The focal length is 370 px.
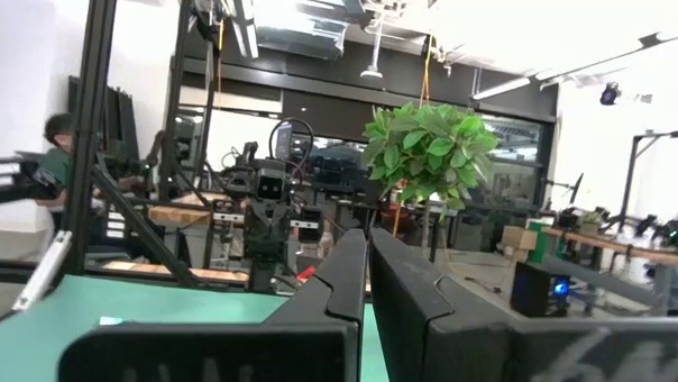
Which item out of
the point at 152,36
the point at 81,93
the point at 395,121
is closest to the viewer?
the point at 395,121

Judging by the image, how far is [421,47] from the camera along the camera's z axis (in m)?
4.77

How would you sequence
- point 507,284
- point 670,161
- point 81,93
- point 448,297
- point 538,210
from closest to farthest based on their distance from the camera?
point 448,297, point 81,93, point 670,161, point 507,284, point 538,210

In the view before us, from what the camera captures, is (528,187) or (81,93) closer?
(81,93)

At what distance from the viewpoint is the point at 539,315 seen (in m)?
3.08

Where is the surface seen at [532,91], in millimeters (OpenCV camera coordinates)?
(2775, -1425, 5198)

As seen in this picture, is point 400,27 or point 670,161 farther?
point 400,27

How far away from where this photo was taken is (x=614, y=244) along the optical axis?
8.545 feet

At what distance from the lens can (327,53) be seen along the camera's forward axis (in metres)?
4.37

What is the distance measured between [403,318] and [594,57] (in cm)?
540.0

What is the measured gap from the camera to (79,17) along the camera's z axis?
343.9cm

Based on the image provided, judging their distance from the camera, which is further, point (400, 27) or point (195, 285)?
point (400, 27)

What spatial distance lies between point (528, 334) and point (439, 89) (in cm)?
528.8

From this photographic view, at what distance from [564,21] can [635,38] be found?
0.76 meters

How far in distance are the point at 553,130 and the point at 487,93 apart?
48.00 inches

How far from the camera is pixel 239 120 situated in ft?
14.10

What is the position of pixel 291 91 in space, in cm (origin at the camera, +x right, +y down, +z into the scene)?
(-59.7, -124.1, 454.9)

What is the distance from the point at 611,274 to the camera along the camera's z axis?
10.670ft

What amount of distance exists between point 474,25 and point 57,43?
4.21m

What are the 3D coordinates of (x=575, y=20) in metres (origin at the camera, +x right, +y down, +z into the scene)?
(2.458, -1.768, 3.747)

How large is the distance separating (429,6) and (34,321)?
4127 millimetres

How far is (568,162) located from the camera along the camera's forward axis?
16.712ft

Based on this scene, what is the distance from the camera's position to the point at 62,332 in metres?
0.51
